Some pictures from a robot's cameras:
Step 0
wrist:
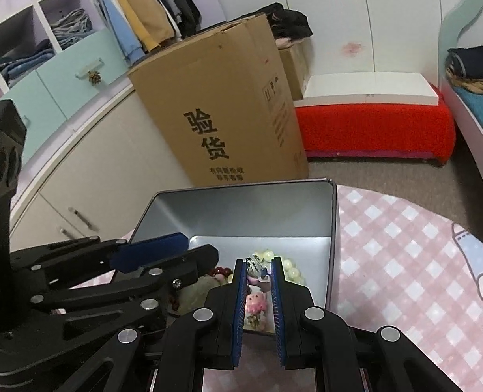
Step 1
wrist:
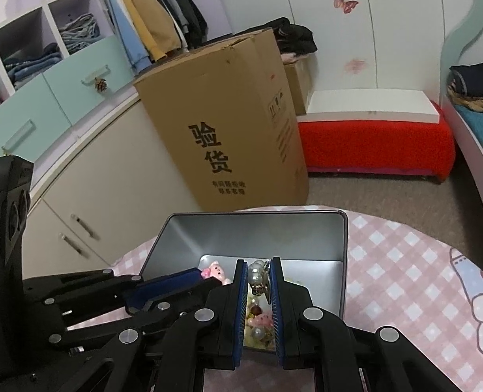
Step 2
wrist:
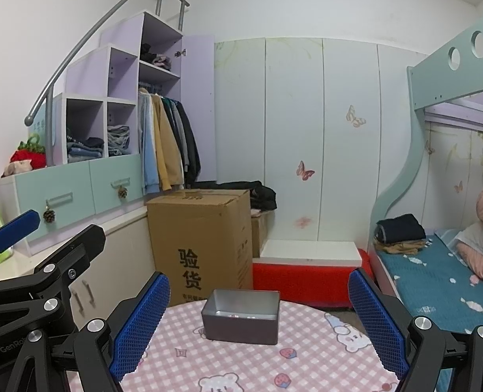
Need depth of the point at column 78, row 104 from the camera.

0.897 meters

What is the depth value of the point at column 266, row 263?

1.482 meters

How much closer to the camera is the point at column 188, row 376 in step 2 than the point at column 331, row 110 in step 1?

0.701 meters

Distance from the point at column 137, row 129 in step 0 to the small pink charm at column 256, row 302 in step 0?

0.865 meters

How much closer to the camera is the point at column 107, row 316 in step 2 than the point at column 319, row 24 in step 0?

0.135 meters

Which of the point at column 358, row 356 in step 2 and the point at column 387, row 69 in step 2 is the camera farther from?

The point at column 387, row 69 in step 2

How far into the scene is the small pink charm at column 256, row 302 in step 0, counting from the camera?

0.166 meters

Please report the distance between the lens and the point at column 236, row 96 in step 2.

1.656 meters

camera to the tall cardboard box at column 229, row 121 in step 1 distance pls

0.760 meters

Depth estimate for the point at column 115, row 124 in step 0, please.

0.760 meters

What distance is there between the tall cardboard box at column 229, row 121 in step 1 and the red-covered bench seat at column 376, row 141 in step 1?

0.682 meters

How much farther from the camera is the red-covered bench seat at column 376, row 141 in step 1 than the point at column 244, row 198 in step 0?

0.801 meters

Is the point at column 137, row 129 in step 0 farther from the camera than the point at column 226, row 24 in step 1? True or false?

False

